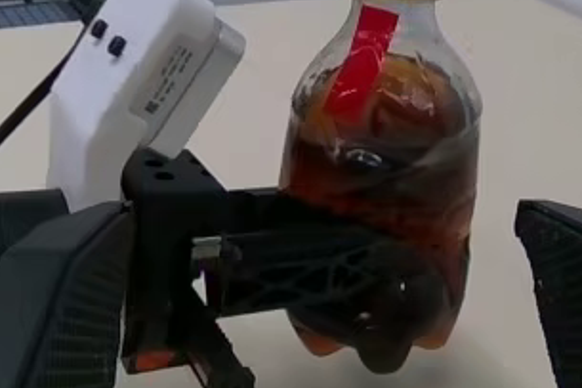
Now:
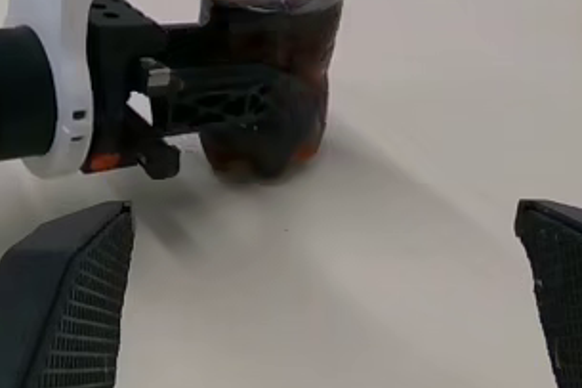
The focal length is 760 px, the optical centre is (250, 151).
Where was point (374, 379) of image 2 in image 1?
out of view
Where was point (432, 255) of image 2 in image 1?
[502, 364]
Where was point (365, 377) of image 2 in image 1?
out of view
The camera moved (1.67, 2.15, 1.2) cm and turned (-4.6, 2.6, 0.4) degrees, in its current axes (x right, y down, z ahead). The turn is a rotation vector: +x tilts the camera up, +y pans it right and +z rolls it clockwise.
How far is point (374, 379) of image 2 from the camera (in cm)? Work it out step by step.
Same point in image 1: out of view, so can't triangulate
Depth by eye ~ 27.9 cm
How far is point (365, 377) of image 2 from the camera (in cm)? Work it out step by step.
Same point in image 1: out of view, so can't triangulate
Depth by eye ~ 27.9 cm
